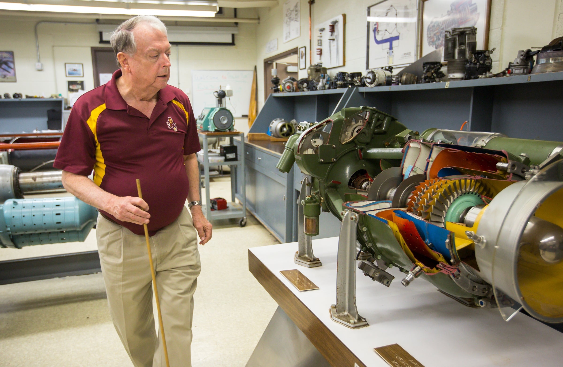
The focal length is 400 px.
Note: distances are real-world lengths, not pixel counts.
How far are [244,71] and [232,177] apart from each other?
3332 mm

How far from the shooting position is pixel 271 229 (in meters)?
3.67

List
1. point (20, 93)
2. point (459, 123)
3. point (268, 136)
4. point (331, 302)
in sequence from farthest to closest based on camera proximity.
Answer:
point (20, 93) > point (268, 136) > point (459, 123) > point (331, 302)

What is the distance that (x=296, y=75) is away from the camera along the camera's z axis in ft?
23.1

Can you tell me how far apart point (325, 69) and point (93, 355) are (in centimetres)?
307

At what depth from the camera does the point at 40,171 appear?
5688 mm

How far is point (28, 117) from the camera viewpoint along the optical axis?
6.68 m

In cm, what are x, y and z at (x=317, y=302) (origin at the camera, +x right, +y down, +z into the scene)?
(10, 35, 115)

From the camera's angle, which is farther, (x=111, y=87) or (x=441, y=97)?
(x=441, y=97)

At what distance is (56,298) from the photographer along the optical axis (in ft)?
8.59

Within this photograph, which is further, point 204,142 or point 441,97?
point 204,142

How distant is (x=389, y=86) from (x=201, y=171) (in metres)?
4.74

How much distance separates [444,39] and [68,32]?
661 centimetres

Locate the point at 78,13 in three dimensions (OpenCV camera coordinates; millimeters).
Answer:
(-3311, -2777, 6469)

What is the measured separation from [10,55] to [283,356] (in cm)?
736

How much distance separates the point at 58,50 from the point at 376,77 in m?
6.27

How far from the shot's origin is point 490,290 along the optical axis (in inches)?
32.6

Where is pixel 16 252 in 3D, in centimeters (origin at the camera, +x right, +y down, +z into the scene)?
(-230, 60, 343)

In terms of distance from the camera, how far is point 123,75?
135cm

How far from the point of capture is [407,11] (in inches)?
115

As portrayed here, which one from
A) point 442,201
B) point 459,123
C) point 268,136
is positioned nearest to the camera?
point 442,201

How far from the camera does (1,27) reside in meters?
6.50

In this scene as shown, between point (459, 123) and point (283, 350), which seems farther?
point (459, 123)
